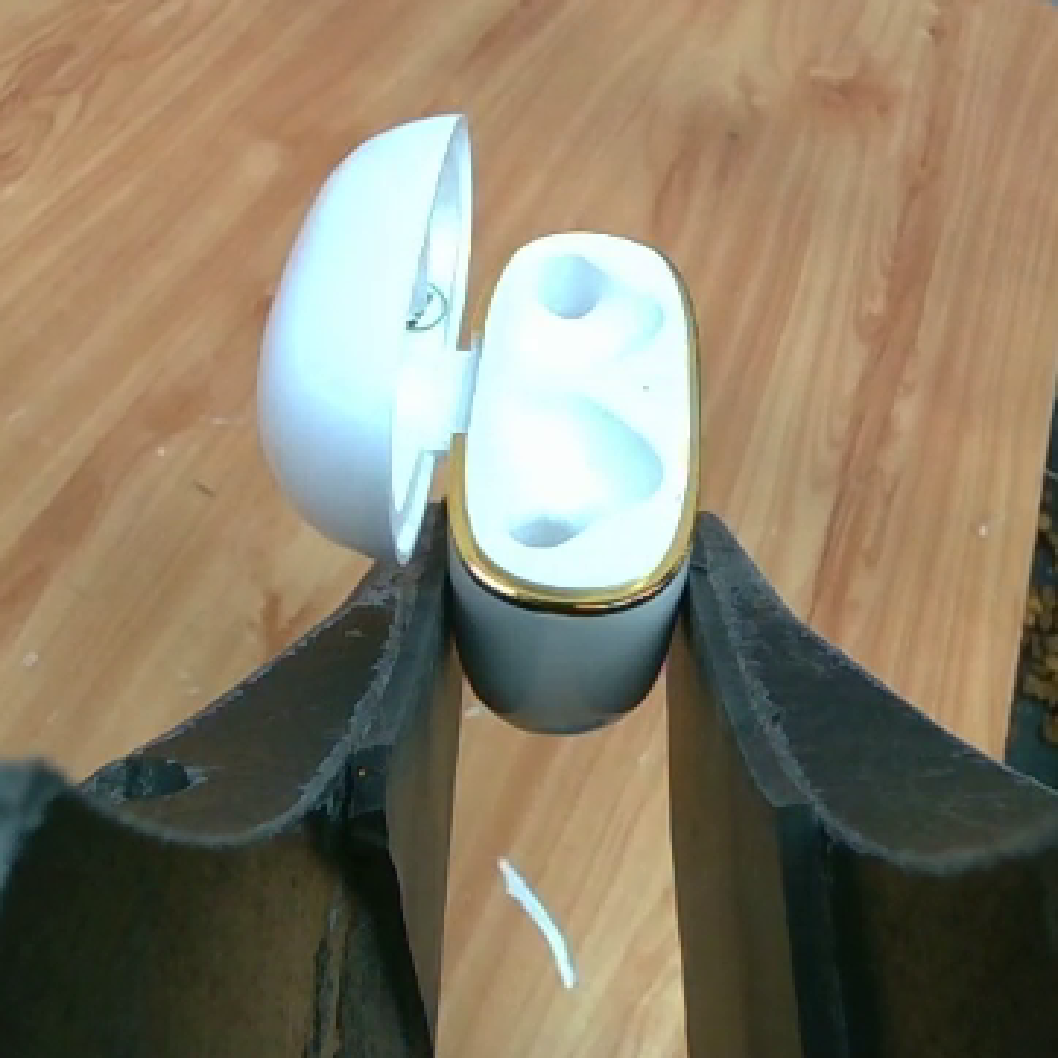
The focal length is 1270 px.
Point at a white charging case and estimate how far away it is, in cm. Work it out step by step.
Pixel: (556, 410)
Endpoints: (284, 279), (687, 559)
Size in the image = sqrt((687 - 284)**2 + (559 - 279)**2) = 491 px
True size ~ 4.2 cm
Depth = focal length * true size / size in the image = 1270 * 4.2 / 491 = 10.9 cm
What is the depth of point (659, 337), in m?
0.127
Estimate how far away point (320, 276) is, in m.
0.107
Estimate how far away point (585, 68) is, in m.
0.519
